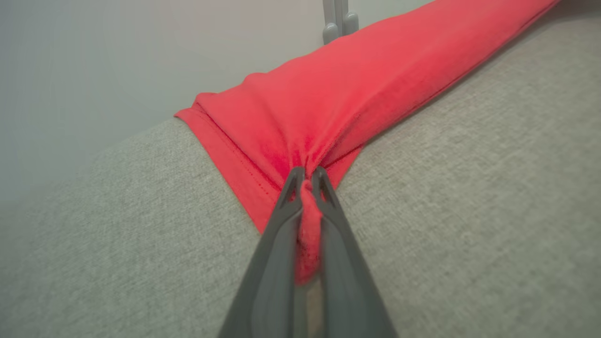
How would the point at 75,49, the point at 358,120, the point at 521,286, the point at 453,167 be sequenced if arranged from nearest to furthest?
the point at 521,286
the point at 453,167
the point at 358,120
the point at 75,49

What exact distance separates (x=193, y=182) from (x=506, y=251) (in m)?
0.132

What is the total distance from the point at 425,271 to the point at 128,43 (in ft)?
1.439

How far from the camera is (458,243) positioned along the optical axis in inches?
3.02

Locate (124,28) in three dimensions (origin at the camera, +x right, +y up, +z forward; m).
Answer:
(-0.250, 0.188, 0.309)

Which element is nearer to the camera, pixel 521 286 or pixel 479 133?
pixel 521 286

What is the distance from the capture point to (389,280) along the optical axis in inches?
2.92

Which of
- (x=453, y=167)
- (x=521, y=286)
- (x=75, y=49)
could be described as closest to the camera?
(x=521, y=286)

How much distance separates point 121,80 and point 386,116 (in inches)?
16.27

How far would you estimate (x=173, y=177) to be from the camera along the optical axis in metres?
0.123

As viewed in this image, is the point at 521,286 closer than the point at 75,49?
Yes

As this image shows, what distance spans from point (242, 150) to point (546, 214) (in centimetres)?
13.0

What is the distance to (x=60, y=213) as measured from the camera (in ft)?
0.409

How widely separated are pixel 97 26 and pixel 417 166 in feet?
1.378

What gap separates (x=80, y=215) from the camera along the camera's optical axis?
12.0 centimetres

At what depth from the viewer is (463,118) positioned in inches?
4.26

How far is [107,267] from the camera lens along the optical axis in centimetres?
9.7

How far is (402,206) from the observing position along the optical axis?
0.290 ft

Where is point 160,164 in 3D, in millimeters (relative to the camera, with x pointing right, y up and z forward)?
(-82, -1, 132)

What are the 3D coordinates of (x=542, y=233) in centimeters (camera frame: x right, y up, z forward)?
(8.1, -2.4, 7.3)

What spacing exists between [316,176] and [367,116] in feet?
0.143

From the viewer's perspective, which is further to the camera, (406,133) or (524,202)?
(406,133)

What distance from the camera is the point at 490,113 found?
107 millimetres
